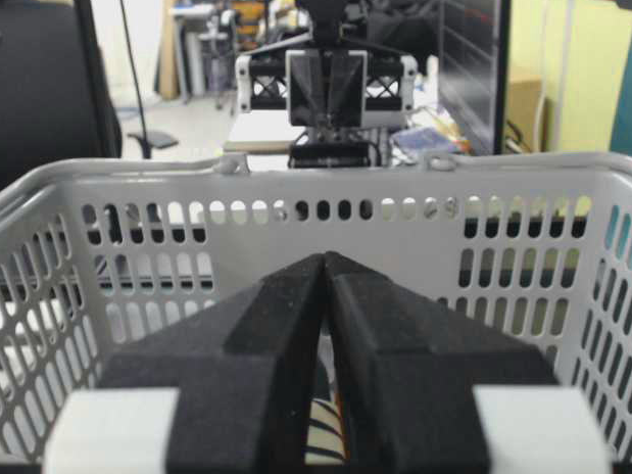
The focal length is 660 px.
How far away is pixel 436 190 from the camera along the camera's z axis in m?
0.363

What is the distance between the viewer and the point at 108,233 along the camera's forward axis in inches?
15.10

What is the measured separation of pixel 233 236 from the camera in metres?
0.380

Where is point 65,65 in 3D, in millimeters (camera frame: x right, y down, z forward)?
(-458, -313, 1216)

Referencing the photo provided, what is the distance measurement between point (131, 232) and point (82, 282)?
1.55 inches

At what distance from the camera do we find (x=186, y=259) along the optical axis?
40.3 cm

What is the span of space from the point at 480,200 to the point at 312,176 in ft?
0.306

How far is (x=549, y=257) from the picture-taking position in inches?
15.39

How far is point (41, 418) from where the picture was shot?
0.321 metres

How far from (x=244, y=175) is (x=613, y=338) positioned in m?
0.215

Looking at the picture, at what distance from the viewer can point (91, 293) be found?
0.385 metres

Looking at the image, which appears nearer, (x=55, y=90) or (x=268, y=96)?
(x=268, y=96)

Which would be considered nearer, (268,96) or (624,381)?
(624,381)

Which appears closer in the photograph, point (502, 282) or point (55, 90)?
point (502, 282)

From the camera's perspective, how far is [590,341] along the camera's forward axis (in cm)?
37.8

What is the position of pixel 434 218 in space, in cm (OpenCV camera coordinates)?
(6.7, -1.1, 37.4)

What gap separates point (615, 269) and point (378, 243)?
128 millimetres

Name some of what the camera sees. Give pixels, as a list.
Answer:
- basket (328, 176)
